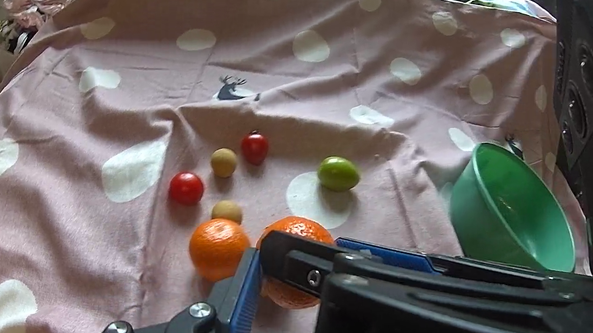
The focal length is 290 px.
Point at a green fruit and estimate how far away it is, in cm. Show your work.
Pixel: (336, 173)
Edge pixels: (320, 165), (357, 183)
Size in the image = √((357 − 320)² + (183 − 165)²) = 41 px
Real size ≈ 4.2 cm
Depth = focal length × real size / size in the image = 290 × 4.2 / 41 = 29.7 cm
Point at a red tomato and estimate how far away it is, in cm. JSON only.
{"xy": [186, 188], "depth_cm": 22.2}
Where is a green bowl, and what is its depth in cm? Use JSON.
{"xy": [495, 226], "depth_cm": 23.2}
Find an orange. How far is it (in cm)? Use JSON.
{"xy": [219, 242], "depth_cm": 18.3}
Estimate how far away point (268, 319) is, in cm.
19.4
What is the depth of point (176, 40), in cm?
39.3
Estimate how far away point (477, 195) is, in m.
0.257
